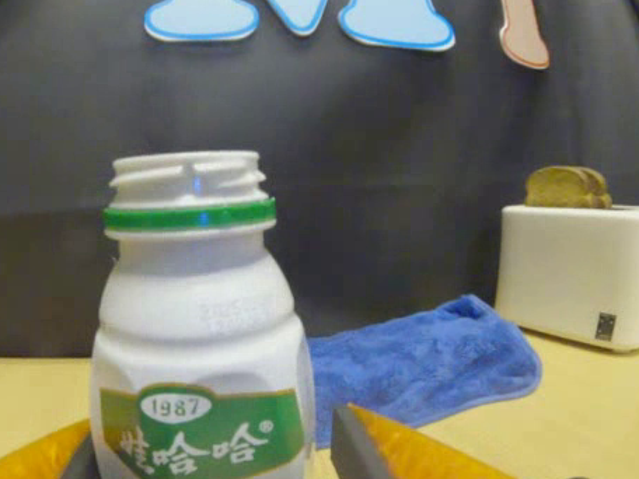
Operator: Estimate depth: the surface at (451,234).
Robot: ~55.3 cm.
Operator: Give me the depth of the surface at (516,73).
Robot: ~57.8 cm.
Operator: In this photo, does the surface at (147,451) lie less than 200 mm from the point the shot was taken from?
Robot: Yes.
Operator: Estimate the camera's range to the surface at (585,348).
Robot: ~45.4 cm.
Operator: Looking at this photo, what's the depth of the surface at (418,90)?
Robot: ~51.2 cm.
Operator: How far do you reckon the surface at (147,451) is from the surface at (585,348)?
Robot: ~52.0 cm.
